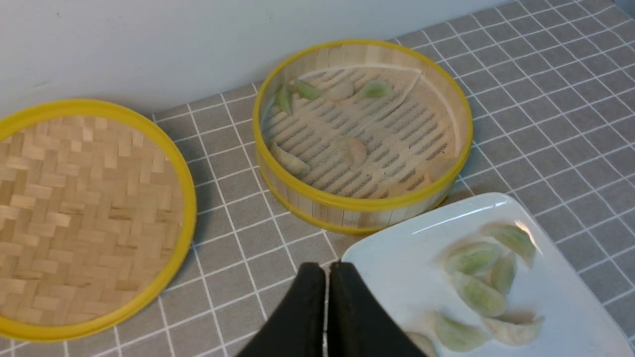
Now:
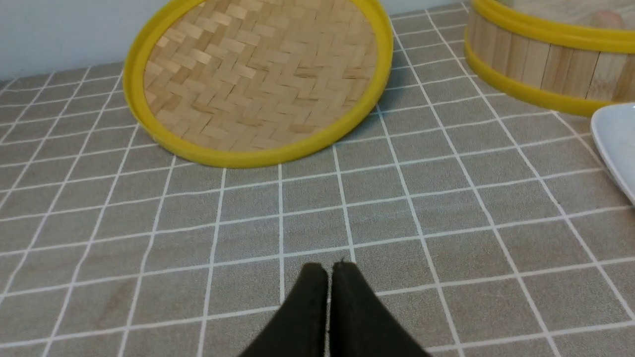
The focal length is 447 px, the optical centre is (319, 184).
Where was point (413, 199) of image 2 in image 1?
[227, 347]
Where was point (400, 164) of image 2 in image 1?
[215, 309]
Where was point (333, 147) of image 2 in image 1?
[159, 297]
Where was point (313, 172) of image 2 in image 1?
[145, 331]
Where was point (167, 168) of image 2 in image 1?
[8, 350]
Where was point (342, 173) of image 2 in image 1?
[170, 328]
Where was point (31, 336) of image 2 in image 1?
out of view
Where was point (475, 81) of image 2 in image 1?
[267, 198]
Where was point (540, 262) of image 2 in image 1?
out of view
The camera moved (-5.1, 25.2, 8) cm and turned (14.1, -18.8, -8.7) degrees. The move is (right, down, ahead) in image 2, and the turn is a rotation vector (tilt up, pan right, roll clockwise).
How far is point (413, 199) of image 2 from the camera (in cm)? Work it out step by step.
Same point in image 1: (227, 347)
Lens distortion: small
Corrected for the turn = (227, 347) rotated by (-14.1, 18.8, 8.7) degrees = (338, 475)
Disparity in y = 475 − 199 = 276 px
Pixels from centre = 475 − 184 = 291 px
Depth = (focal length × move down − pixels from centre × move ahead) / disparity = (447 × 25.2 − 291 × 8) / 276 = (11264.4 − 2328) / 276 = 8936.4 / 276 = 32.4 cm
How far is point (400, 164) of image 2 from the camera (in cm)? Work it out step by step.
Same point in image 1: (215, 309)
Lens distortion: small
Corrected for the turn = (215, 309) rotated by (-14.1, 18.8, 8.7) degrees = (333, 426)
Disparity in y = 426 − 164 = 262 px
Pixels from centre = 426 − 184 = 242 px
Depth = (focal length × move down − pixels from centre × move ahead) / disparity = (447 × 25.2 − 242 × 8) / 262 = (11264.4 − 1936) / 262 = 9328.4 / 262 = 35.6 cm
